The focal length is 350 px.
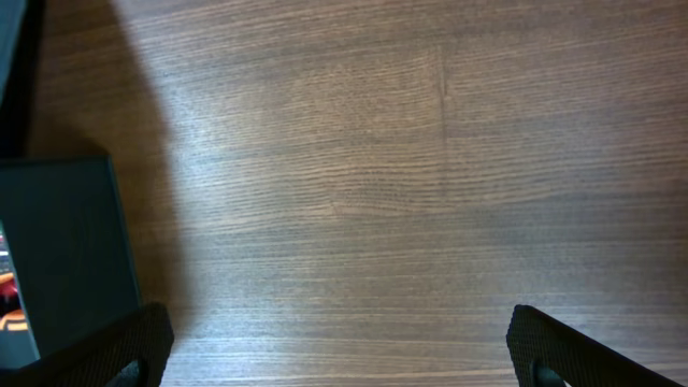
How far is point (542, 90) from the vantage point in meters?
0.21

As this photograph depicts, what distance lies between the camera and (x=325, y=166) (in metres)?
0.23

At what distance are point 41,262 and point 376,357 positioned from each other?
0.724ft

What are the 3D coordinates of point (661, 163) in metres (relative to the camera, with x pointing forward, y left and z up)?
(0.205, -0.191, 0.017)

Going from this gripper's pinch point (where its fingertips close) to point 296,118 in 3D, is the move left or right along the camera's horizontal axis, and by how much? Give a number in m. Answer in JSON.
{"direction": "left", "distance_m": 0.029}

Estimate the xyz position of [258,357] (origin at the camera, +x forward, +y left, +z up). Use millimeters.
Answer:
(267, 63, -127)

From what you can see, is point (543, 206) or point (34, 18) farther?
point (34, 18)

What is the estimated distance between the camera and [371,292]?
245 millimetres

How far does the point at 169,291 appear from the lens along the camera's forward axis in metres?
0.27

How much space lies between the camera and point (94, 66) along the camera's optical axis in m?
0.24

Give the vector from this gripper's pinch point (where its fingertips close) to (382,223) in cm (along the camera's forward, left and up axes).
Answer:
(14.0, -2.8, 1.4)

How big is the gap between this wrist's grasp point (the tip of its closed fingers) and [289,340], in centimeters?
18.6

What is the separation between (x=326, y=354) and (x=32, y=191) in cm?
21.3

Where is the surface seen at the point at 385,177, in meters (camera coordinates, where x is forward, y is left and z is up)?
(0.229, -0.029, 0.010)

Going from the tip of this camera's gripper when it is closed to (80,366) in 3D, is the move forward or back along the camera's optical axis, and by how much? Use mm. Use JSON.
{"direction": "back", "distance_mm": 32}

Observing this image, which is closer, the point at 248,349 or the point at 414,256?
the point at 414,256

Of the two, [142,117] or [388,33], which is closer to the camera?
[388,33]

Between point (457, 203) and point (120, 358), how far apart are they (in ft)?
0.65

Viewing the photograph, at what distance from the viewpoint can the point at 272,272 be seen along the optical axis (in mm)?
252

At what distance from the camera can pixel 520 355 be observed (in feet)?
0.29

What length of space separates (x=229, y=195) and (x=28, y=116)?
16.2 cm

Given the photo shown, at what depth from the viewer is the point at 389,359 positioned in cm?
25.3

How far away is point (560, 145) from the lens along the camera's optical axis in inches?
8.30

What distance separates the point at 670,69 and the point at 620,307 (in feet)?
0.48

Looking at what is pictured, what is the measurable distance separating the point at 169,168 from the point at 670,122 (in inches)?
12.51
